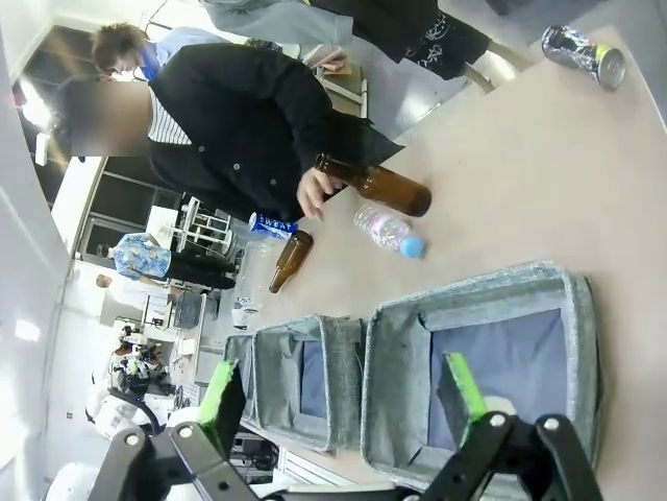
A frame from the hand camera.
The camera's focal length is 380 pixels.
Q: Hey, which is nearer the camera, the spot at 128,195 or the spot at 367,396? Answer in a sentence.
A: The spot at 367,396 is in front.
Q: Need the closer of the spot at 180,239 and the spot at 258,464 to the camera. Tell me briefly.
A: Looks like the spot at 258,464.
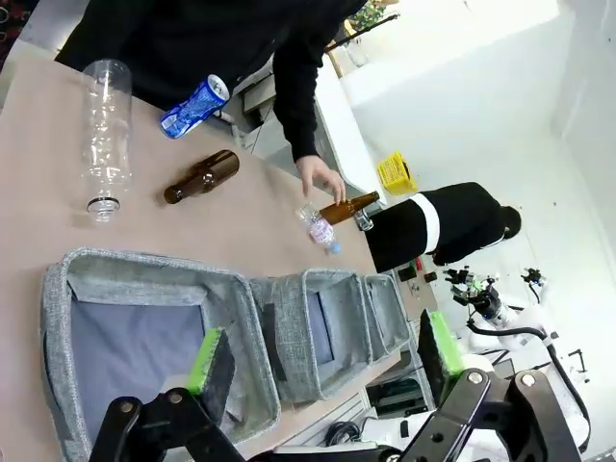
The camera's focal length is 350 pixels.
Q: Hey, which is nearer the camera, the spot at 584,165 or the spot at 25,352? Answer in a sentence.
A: The spot at 25,352 is in front.
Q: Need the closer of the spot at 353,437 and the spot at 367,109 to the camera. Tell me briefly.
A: Looks like the spot at 353,437.
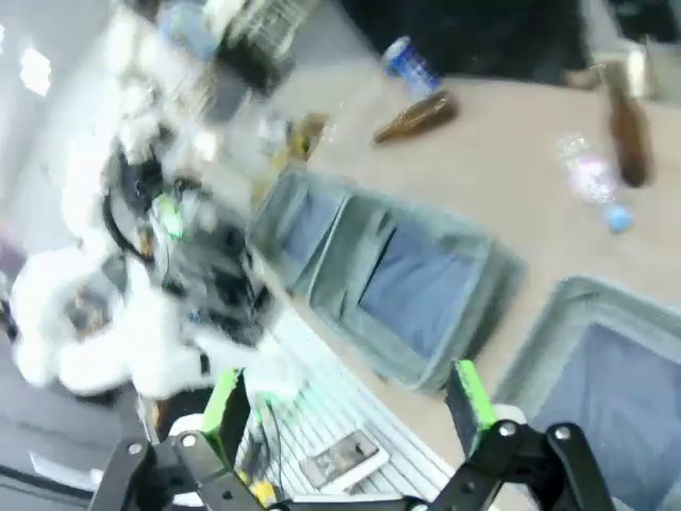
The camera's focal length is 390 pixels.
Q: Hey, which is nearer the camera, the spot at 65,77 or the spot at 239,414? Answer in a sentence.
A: The spot at 239,414 is in front.
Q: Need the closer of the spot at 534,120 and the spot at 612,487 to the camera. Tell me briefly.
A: Looks like the spot at 612,487.
